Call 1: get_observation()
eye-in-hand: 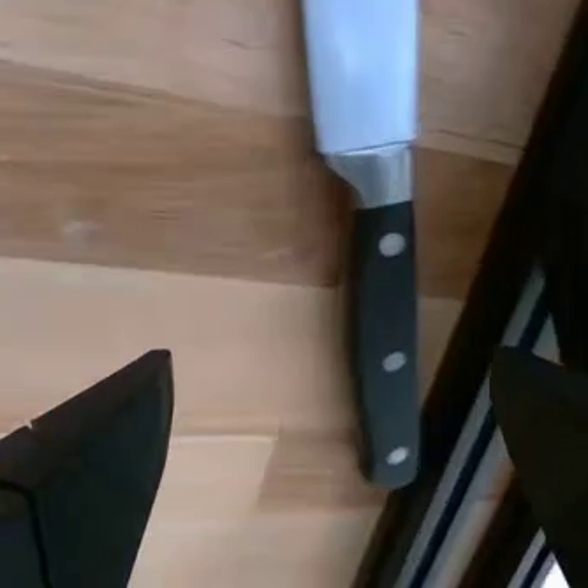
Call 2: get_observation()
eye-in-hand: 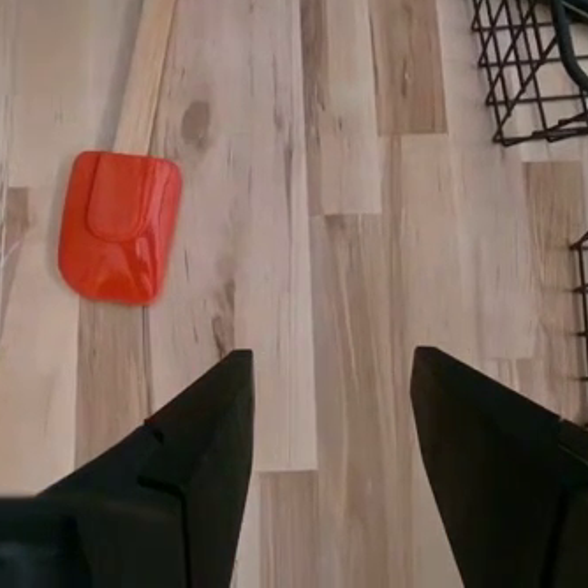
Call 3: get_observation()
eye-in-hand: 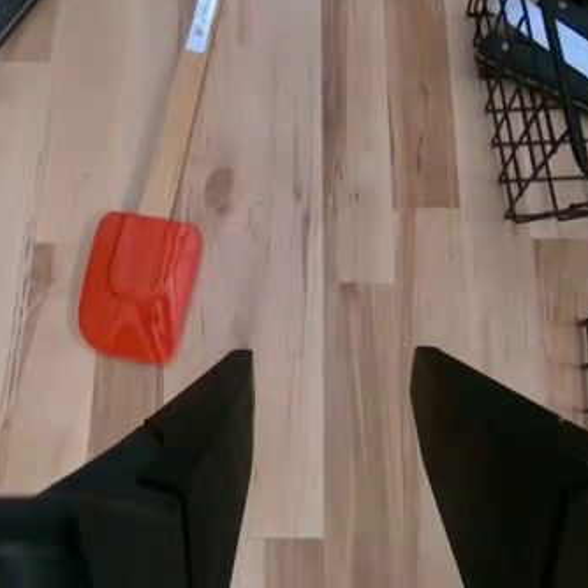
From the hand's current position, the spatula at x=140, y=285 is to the left.
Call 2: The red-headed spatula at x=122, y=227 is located 237 mm from the end effector's fingertips.
